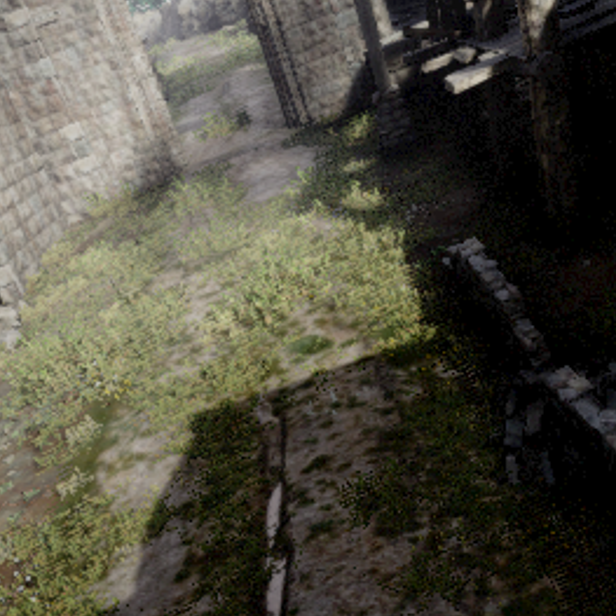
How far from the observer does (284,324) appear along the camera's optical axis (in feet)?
34.2

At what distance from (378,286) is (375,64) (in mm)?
6879

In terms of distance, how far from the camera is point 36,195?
731 inches

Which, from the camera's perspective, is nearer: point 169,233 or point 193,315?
point 193,315

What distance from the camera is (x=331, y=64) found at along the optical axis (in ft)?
66.1

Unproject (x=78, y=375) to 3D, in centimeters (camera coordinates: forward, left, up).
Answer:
(1106, 347, -105)

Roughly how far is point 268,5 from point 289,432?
14.4m

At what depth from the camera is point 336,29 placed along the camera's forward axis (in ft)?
65.3

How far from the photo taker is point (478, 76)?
9784 millimetres

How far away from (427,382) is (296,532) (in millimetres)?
2388

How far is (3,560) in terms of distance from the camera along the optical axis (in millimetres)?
7647

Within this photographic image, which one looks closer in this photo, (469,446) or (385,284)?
(469,446)

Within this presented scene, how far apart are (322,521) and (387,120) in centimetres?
1093

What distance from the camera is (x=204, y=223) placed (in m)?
15.8

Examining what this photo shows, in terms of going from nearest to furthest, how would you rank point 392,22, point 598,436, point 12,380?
1. point 598,436
2. point 12,380
3. point 392,22

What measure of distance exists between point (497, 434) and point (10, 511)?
5.67 m

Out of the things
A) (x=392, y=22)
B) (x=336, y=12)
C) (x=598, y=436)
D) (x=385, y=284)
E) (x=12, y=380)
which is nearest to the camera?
(x=598, y=436)

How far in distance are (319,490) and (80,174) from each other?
15.2 meters

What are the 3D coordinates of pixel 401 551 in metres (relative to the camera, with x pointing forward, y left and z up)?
(5.87, -0.74, -1.97)

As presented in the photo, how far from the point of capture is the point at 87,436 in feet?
30.7

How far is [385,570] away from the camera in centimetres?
575

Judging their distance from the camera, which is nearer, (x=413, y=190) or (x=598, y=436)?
(x=598, y=436)

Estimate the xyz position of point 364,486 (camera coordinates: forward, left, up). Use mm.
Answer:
(6693, -502, -1633)
